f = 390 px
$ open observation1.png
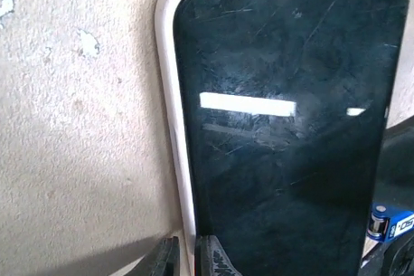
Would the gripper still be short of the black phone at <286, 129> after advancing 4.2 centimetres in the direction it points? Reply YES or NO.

NO

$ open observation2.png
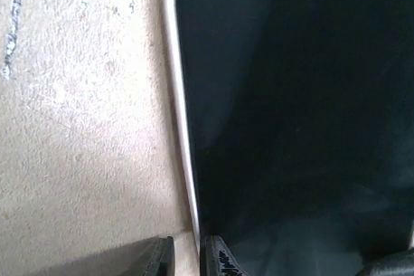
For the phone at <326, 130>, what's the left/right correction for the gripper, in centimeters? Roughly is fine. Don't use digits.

five centimetres to the right

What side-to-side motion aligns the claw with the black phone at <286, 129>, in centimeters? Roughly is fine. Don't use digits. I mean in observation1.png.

three centimetres to the right

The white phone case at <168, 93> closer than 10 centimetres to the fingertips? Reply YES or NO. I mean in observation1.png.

YES

